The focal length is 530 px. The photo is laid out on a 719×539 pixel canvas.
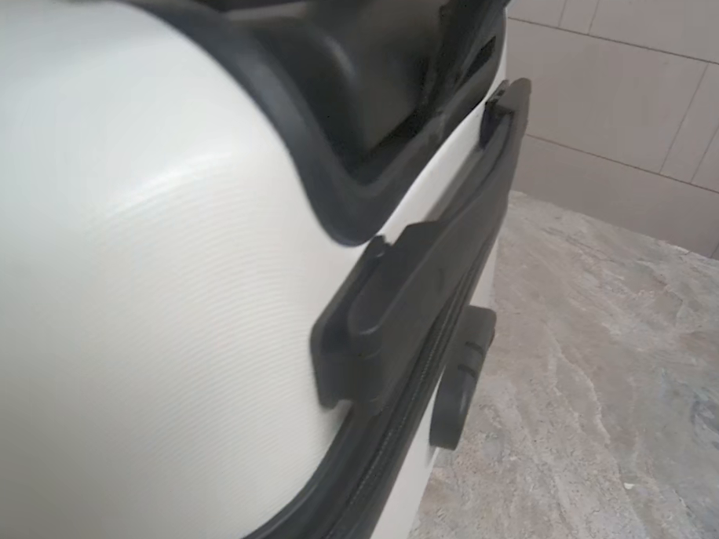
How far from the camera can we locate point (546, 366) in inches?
16.69

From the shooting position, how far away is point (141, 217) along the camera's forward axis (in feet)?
0.273

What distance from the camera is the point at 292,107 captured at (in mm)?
106

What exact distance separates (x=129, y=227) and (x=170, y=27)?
0.040m

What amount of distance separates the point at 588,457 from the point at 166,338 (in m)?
0.345

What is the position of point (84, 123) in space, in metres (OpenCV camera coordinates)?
(-0.042, -0.020, 0.084)

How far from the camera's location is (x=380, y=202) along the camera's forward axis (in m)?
0.138

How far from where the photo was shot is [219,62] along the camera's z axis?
101mm

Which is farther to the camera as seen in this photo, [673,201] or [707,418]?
[673,201]

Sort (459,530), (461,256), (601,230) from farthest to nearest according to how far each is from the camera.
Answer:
(601,230), (459,530), (461,256)

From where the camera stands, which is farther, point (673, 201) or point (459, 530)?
point (673, 201)

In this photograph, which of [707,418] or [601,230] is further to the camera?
[601,230]

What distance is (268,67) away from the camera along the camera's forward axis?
0.344ft

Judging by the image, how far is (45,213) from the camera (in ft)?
0.257

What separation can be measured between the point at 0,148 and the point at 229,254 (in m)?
0.035

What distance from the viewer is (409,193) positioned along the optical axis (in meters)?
0.157

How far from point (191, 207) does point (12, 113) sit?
2.8cm

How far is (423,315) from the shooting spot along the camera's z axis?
0.466 ft

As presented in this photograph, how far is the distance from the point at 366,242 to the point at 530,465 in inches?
10.68

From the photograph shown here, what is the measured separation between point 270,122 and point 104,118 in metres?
0.029

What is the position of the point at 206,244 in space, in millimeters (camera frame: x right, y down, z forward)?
(-26, -3, 90)

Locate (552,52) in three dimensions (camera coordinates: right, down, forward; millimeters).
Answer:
(236, -243, 675)

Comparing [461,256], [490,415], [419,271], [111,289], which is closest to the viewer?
[111,289]
